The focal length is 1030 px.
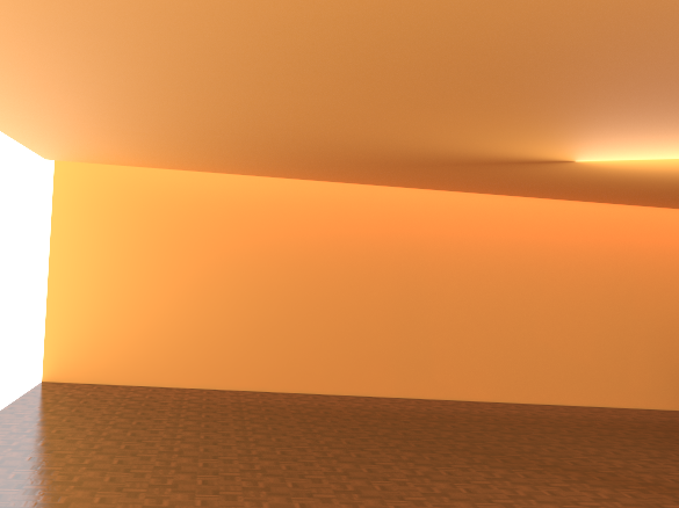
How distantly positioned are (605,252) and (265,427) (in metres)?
3.72

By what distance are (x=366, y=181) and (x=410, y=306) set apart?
130 cm

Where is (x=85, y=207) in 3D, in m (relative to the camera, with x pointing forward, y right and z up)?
(8.24, -2.01, 0.37)

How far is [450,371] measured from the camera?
338 inches

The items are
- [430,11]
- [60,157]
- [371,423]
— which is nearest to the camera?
[430,11]

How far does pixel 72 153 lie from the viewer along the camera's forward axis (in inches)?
283

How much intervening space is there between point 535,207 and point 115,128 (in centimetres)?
421

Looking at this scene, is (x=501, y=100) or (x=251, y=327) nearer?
(x=501, y=100)

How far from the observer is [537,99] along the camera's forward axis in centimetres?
387

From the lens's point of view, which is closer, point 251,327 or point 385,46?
point 385,46

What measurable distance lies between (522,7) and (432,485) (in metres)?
2.96

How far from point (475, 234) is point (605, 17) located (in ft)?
19.7

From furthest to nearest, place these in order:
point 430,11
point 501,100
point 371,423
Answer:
point 371,423
point 501,100
point 430,11

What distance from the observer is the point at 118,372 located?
325 inches

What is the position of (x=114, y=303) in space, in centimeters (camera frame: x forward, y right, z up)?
(827, -179, -40)

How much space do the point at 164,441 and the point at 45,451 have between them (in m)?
0.73

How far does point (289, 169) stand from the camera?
731 centimetres

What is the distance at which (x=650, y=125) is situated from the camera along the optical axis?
431cm

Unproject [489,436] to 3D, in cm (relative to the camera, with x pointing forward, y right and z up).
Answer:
(669, 98, -120)

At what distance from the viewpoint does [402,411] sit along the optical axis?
304 inches

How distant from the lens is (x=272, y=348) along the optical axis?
8.42 meters

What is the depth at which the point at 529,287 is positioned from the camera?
8.68m

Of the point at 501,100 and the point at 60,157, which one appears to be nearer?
the point at 501,100
